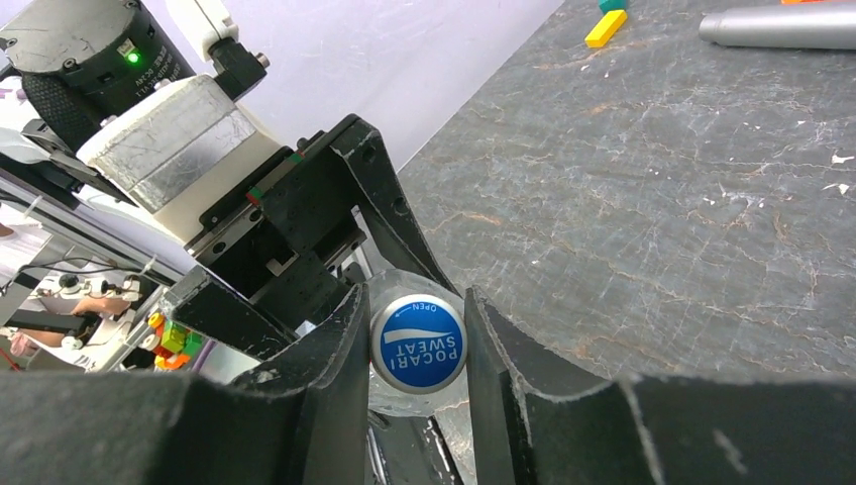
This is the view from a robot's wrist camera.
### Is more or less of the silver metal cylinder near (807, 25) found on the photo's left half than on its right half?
less

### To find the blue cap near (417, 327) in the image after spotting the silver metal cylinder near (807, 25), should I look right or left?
left

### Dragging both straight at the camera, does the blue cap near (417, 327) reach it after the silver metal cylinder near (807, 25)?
no

